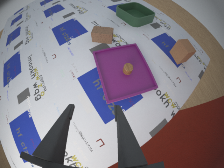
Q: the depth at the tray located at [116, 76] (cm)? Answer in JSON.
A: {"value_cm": 32.5}
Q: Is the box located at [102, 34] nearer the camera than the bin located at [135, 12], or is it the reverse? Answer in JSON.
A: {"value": "box"}
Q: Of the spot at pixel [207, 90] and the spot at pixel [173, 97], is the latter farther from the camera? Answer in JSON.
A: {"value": false}
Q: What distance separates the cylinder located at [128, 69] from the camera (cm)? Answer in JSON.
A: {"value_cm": 30.9}
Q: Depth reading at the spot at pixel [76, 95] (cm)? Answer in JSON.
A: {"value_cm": 29.8}
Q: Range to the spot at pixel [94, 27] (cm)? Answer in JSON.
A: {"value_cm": 34.5}
